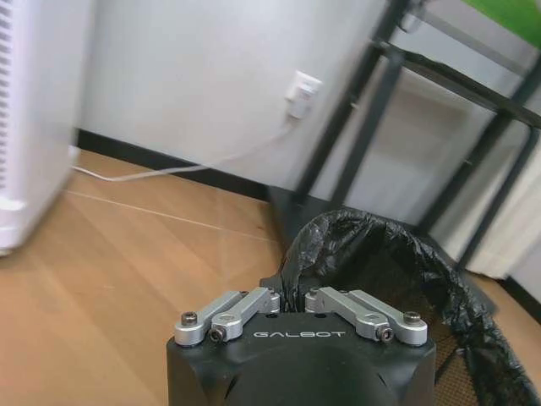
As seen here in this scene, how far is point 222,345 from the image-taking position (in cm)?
14.4

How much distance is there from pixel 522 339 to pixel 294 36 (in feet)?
3.894

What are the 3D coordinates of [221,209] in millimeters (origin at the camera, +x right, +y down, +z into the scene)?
(-149, 3, 1004)

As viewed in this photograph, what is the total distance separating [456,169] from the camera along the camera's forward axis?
1.116 metres

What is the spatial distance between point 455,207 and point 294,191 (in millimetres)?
619

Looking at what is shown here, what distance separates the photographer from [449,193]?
3.740ft

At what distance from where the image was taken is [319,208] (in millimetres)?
1078

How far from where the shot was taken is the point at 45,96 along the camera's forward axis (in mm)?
487

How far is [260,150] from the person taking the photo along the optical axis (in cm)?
106.1

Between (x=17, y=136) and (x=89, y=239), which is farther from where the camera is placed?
(x=89, y=239)

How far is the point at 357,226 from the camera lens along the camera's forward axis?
27.7cm

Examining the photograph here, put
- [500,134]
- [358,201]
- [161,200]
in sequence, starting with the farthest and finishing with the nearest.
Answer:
[358,201]
[500,134]
[161,200]

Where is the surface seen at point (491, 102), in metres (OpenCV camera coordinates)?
(0.542, -0.260, 0.814)

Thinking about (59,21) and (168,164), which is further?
(168,164)

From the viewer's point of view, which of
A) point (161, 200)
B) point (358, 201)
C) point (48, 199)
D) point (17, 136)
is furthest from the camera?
point (358, 201)

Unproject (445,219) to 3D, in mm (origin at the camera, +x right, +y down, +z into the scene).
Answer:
(646, 42, 1229)

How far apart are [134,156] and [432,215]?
1.017 meters

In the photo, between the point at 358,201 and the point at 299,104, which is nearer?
the point at 299,104

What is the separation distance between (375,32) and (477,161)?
1.832ft

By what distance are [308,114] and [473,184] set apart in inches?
24.98

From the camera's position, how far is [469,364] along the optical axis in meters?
0.253

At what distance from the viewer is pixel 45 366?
462 millimetres

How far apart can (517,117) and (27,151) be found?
1105mm
